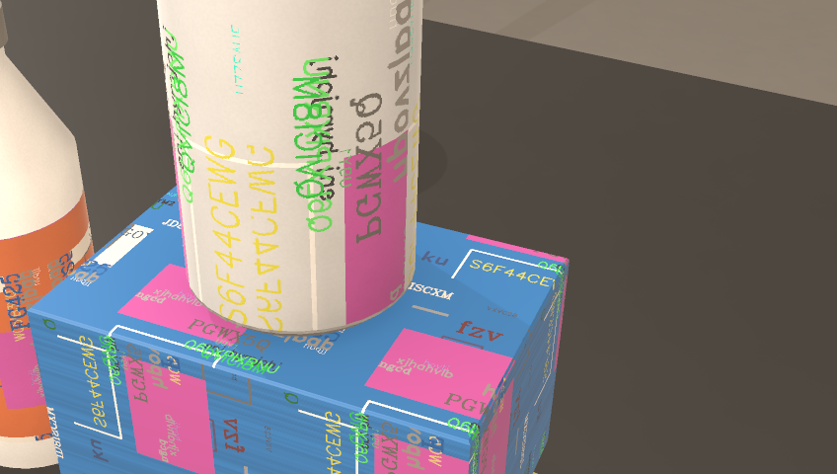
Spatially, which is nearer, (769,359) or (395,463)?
(395,463)

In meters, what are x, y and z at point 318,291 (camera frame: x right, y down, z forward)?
(-0.026, 0.014, 0.290)

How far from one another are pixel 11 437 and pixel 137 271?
0.176 metres

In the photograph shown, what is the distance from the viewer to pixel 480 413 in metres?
0.279

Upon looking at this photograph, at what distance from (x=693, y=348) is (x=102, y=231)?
32.7 centimetres

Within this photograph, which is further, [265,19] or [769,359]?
[769,359]

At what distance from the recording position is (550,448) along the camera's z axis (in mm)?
488

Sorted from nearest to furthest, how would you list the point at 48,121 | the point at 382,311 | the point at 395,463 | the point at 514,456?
1. the point at 395,463
2. the point at 382,311
3. the point at 514,456
4. the point at 48,121

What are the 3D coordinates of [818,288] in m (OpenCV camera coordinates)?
(0.214, 0.028, 0.595)

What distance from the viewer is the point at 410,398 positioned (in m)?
0.283

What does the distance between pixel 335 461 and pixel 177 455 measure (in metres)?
0.053

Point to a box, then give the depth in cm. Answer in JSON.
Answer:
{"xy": [306, 394], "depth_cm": 28.4}

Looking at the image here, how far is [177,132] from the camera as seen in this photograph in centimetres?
28.2

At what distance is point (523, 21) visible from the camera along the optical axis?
253.3 centimetres

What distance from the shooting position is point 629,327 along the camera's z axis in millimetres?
563

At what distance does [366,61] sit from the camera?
26.1 centimetres

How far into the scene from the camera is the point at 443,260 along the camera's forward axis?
335 millimetres

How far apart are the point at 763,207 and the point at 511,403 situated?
1.330 ft
